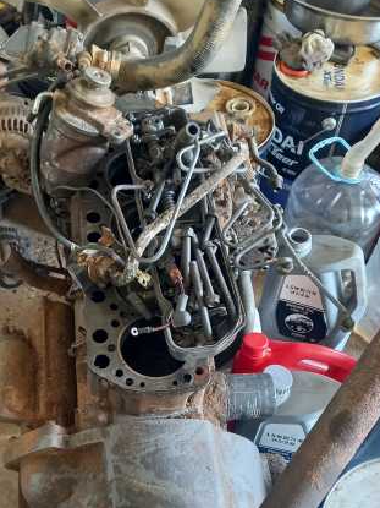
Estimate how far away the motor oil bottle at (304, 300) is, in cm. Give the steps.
Edge pixels: (307, 231), (308, 343)
True size ≈ 24.9 cm
Size in the image = √((308 - 307)² + (343 - 231)²) = 112 px
Focal length ≈ 640 px
Distance from the camera = focal length · true size / size in the image = 640 · 24.9 / 112 = 142.3 cm
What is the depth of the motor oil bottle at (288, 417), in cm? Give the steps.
Edge pixels: (320, 374), (260, 451)
True size ≈ 18.8 cm
Size in the image = √((320 - 260)² + (451 - 374)²) = 98 px
Distance from the camera = focal length · true size / size in the image = 640 · 18.8 / 98 = 122.8 cm
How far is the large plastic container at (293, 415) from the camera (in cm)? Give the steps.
Edge pixels: (323, 375), (261, 452)
True size ≈ 19.0 cm
Size in the image = √((323 - 261)² + (452 - 375)²) = 99 px
Distance from the camera = focal length · true size / size in the image = 640 · 19.0 / 99 = 122.8 cm
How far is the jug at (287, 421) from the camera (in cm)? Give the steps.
Edge pixels: (325, 375), (262, 453)
True size ≈ 19.1 cm
Size in the image = √((325 - 262)² + (453 - 375)²) = 100 px
Distance from the camera = focal length · true size / size in the image = 640 · 19.1 / 100 = 122.2 cm
